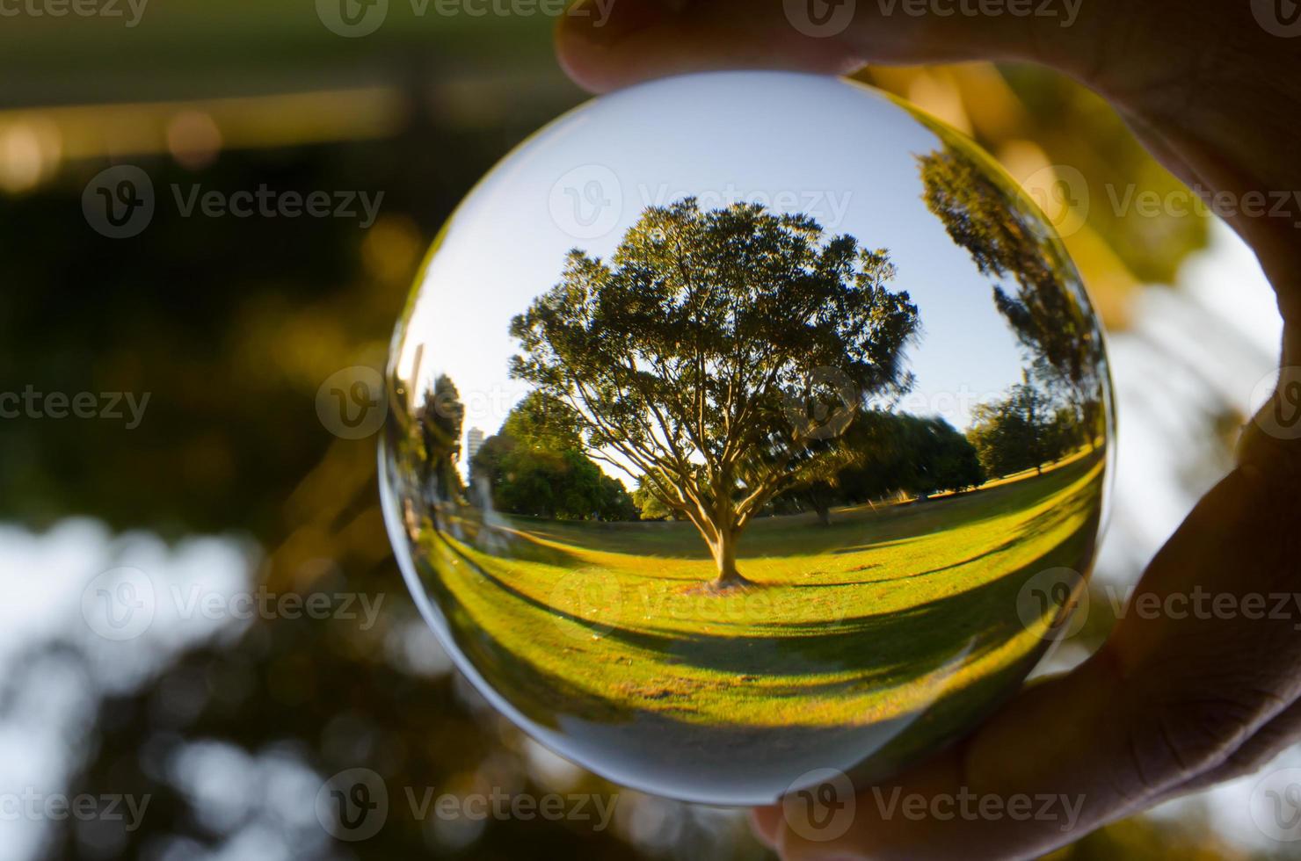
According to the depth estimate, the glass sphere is 14 cm from the camera.
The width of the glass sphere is 8 cm.
